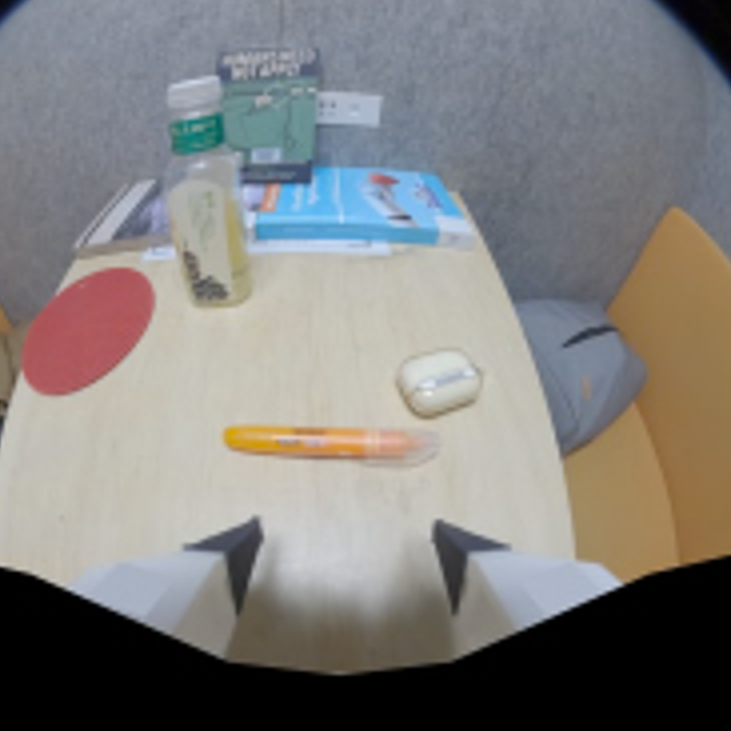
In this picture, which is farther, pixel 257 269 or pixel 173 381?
pixel 257 269

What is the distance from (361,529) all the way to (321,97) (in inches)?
19.81

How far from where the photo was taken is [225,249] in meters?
0.25

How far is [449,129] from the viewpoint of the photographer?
42.6cm

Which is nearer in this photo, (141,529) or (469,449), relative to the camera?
(141,529)

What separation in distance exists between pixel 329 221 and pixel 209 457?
0.897 feet

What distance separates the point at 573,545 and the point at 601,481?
460 mm

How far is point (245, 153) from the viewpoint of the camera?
0.38 m

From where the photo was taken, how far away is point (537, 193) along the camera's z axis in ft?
1.70

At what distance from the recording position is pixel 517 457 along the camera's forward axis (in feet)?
0.77

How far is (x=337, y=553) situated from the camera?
0.18 m

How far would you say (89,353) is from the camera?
0.24 m

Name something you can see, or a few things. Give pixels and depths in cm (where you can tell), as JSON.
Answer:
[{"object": "pale wooden table", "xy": [293, 341], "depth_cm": 27.8}, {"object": "grey cushion", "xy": [581, 361], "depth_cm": 47.8}, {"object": "grey wall", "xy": [493, 73]}]

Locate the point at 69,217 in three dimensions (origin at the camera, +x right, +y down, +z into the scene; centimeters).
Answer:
(-52.8, -27.1, 41.1)

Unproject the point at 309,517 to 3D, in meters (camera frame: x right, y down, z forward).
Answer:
(-0.032, 0.092, 0.195)

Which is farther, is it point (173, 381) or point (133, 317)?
point (133, 317)

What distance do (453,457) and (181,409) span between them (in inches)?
7.71

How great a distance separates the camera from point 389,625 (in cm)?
15.8
